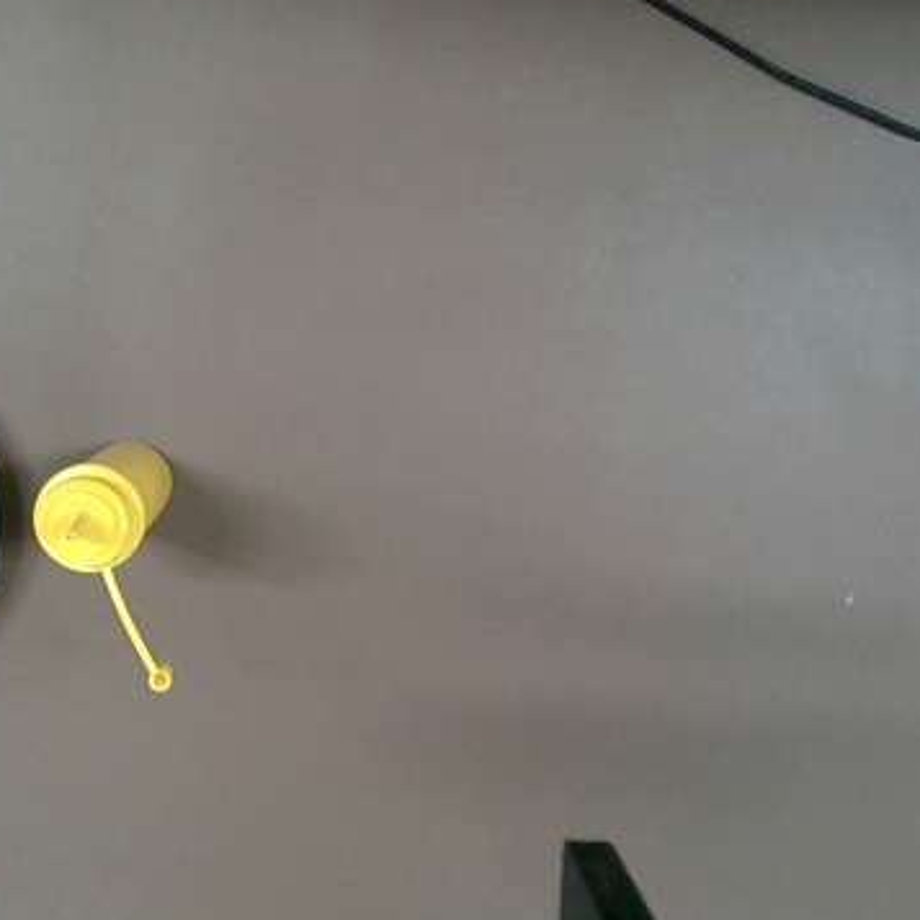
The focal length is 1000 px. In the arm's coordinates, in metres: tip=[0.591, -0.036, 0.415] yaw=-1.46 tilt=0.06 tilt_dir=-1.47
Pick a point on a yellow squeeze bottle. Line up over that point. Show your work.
Yellow squeeze bottle: pixel (99, 506)
Going straight down, the gripper lands at: (275, 519)
Gap right in the picture ≈ -0.073 m
Gap up in the picture ≈ 0.027 m
Picture right, in the arm's axes = (cos(yaw), sin(yaw)) = (cos(-1.46), sin(-1.46)) = (0.111, -0.994)
Picture up, in the arm's axes = (-sin(yaw), cos(yaw)) = (0.994, 0.111)
Move = gap right × picture right + gap up × picture up = -0.073 × (0.111, -0.994) + 0.027 × (0.994, 0.111) = (0.019, 0.076) m
Goal = tip + move = (0.591, -0.036) + (0.019, 0.076) = (0.610, 0.040) m
Length of the move = √(0.019² + 0.076²) = 0.078 m
Already lined up (within 0.02 m)? 0.078 ≥ 0.02, so no
